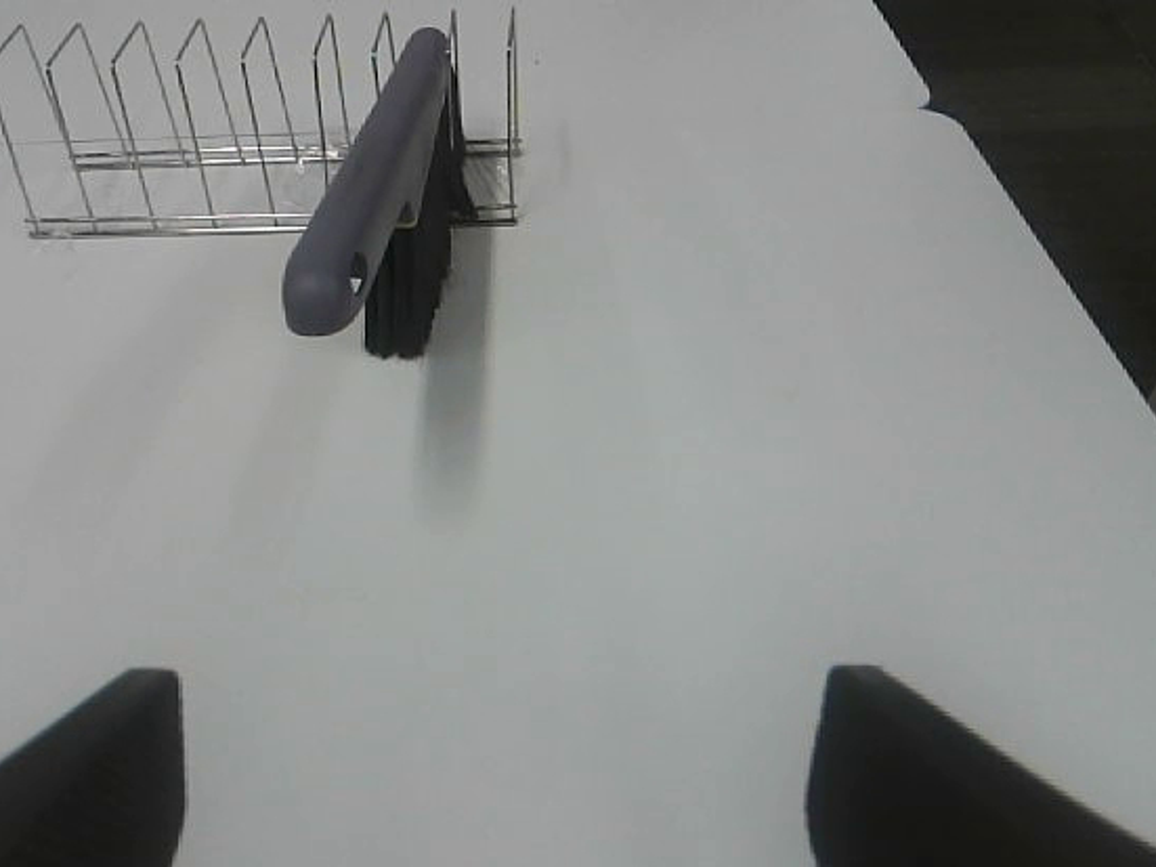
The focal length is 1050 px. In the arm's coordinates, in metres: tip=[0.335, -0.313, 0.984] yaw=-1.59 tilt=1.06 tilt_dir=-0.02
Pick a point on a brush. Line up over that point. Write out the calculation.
Brush: at (380, 181)
Spot straight below the gripper: below the picture
Error right in the picture ≈ -0.045 m
Error up in the picture ≈ 0.338 m
Picture right, in the arm's axes = (cos(yaw), sin(yaw)) = (cos(-1.59), sin(-1.59)) = (-0.019, -1.000)
Picture up, in the arm's axes = (-sin(yaw), cos(yaw)) = (1.000, -0.019)
Move = error right × picture right + error up × picture up = -0.045 × (-0.019, -1.000) + 0.338 × (1.000, -0.019) = (0.339, 0.039) m
New position = tip + move = (0.335, -0.313) + (0.339, 0.039) = (0.674, -0.274) m
Distance to move = √(0.339² + 0.039²) = 0.341 m
Lined up to begin with (within 0.02 m)? 0.341 ≥ 0.02, so no
